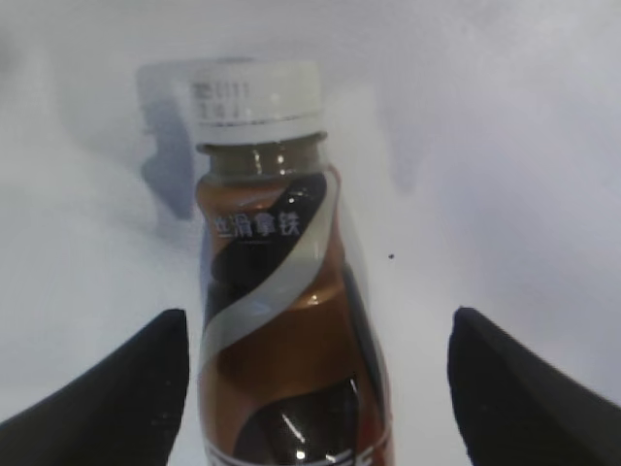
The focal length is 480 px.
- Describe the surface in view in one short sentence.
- It is a plain, pale greyish-white surface with soft shadows and a small dark speck.
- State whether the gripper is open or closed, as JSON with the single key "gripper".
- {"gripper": "open"}
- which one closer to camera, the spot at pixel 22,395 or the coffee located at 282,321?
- That's the coffee located at 282,321.
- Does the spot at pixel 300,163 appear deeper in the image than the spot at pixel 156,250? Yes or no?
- No
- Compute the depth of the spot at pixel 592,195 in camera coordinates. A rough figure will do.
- About 17 centimeters.
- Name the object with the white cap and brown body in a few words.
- A bottled latte coffee drink
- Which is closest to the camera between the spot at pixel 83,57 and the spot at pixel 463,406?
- I'd say the spot at pixel 463,406.
